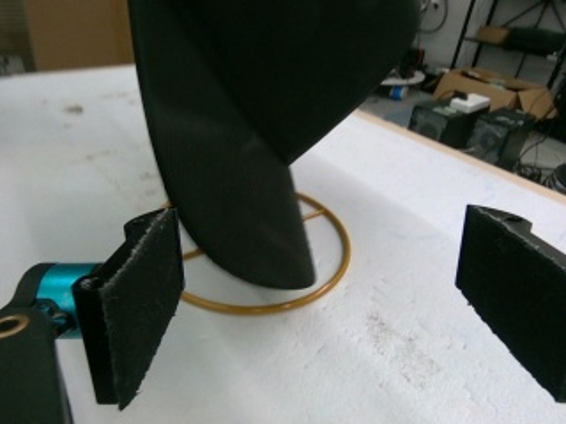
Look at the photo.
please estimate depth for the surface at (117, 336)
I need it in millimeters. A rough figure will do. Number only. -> 67
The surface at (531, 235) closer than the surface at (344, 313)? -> Yes.
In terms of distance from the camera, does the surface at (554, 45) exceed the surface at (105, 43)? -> Yes.
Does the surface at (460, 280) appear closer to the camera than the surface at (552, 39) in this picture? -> Yes.
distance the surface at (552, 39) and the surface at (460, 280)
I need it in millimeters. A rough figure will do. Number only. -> 3408
